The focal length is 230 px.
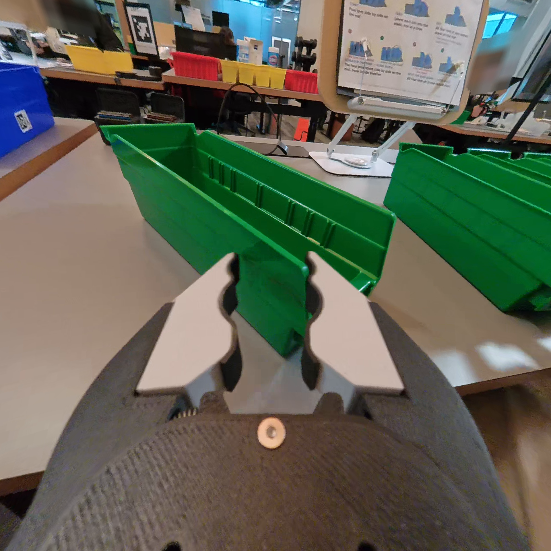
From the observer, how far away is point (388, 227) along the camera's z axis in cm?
17.7

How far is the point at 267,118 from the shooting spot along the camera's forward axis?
400.0 centimetres

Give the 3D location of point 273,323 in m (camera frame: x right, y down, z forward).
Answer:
(-0.001, 0.035, 0.167)

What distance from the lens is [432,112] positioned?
1.523 ft

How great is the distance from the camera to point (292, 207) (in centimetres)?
22.7

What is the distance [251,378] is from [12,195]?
0.403 m

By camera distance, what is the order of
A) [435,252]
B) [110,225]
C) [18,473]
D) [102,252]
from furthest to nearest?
[435,252], [110,225], [102,252], [18,473]

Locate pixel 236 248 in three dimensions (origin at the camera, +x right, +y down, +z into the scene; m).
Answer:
(-0.026, -0.018, 0.156)

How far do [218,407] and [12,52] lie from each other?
231.2 centimetres

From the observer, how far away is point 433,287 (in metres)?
0.275

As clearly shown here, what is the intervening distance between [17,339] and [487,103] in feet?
11.915

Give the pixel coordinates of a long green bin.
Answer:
(208, 190)

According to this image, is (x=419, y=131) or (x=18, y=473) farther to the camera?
(x=419, y=131)

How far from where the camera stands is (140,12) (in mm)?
1839

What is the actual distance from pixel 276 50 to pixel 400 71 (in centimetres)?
196.8

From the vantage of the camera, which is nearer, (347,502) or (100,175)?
(347,502)

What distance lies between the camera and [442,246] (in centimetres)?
32.3

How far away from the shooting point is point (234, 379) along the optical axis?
0.245 ft
